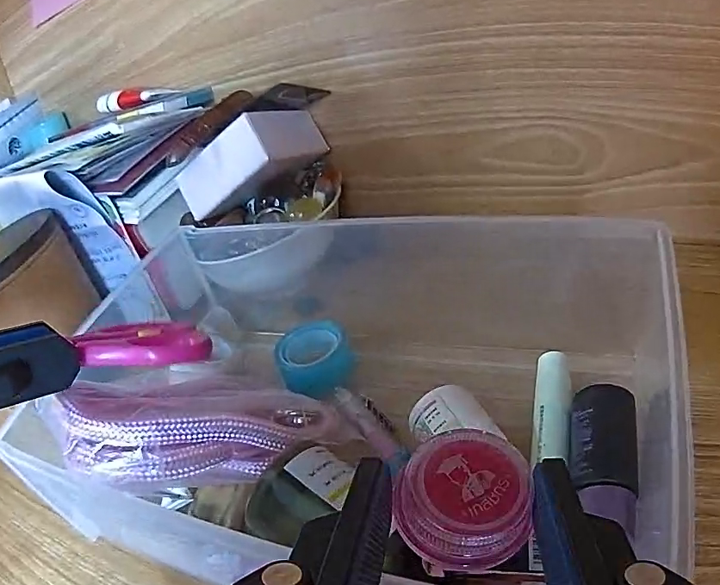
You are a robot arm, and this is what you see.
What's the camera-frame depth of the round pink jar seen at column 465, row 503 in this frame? Approx. 10.5 centimeters
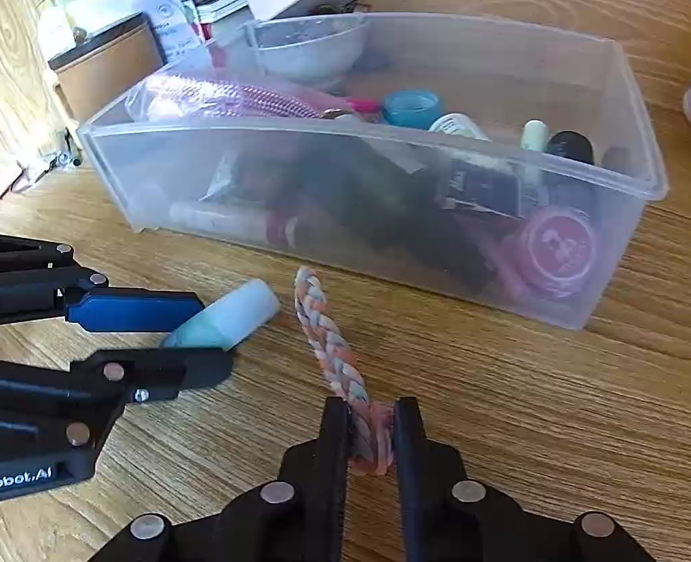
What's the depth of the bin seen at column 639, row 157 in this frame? Approx. 10.5 centimeters
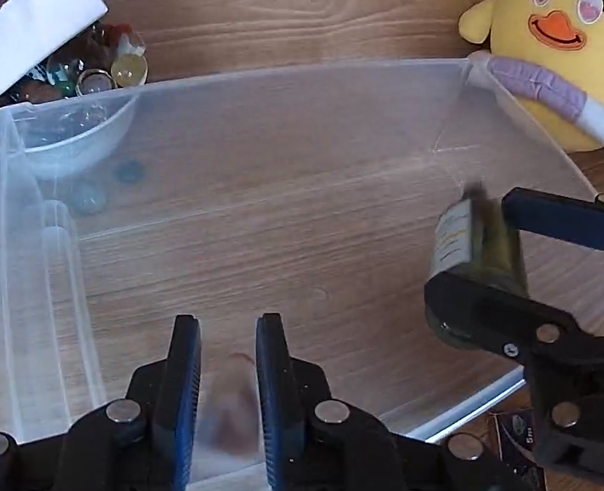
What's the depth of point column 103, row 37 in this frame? Approx. 20.0 centimeters
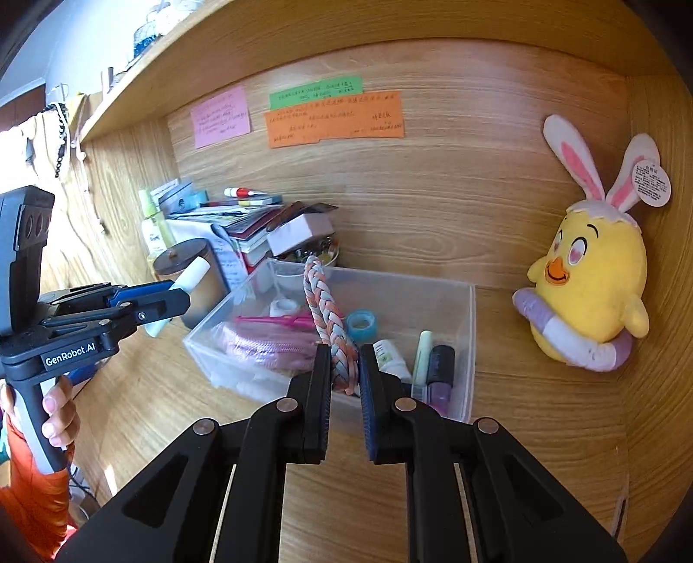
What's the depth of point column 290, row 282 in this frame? Approx. 35.9 centimeters
